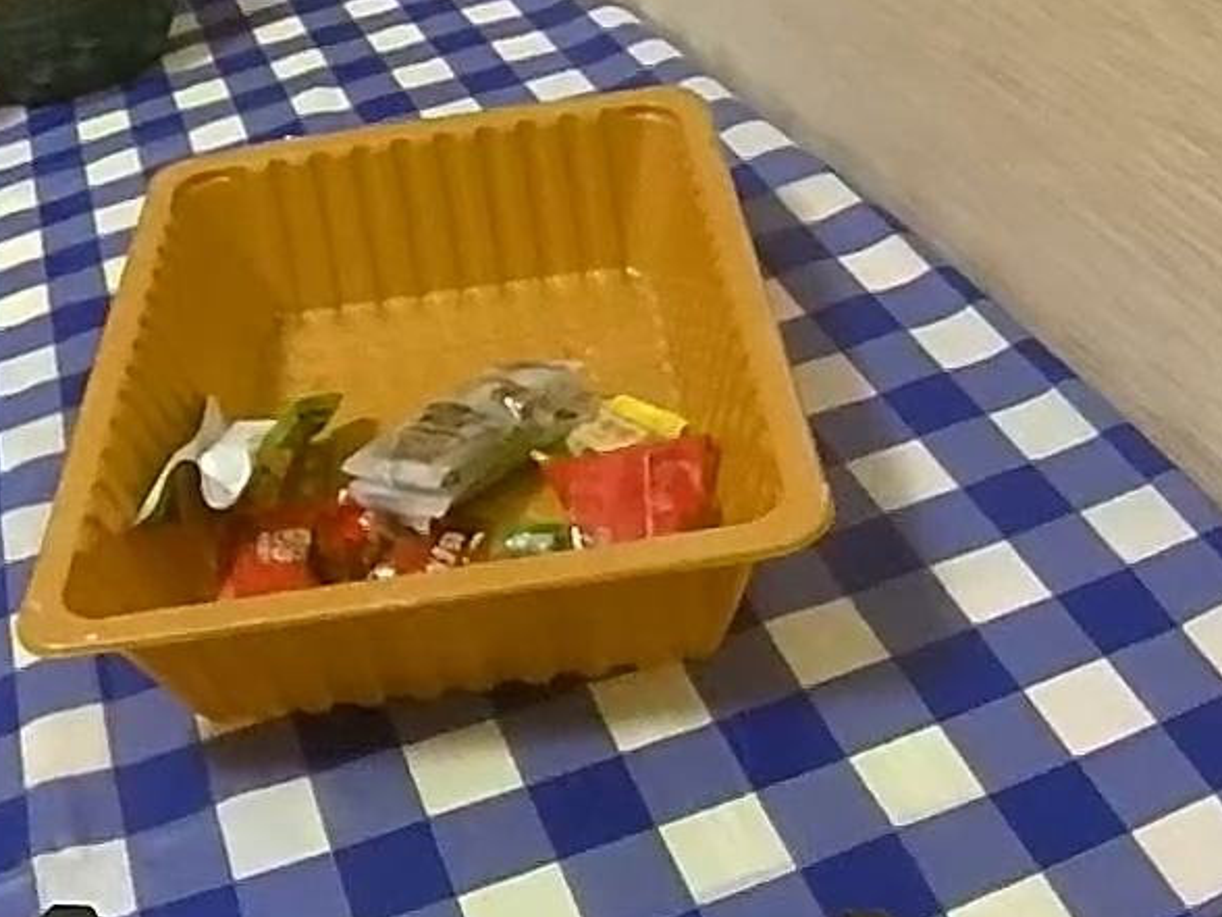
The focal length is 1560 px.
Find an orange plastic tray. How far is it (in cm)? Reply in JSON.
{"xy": [370, 267], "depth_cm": 60.3}
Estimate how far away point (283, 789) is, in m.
0.430
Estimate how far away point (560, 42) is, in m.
0.772
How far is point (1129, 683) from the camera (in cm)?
40.4
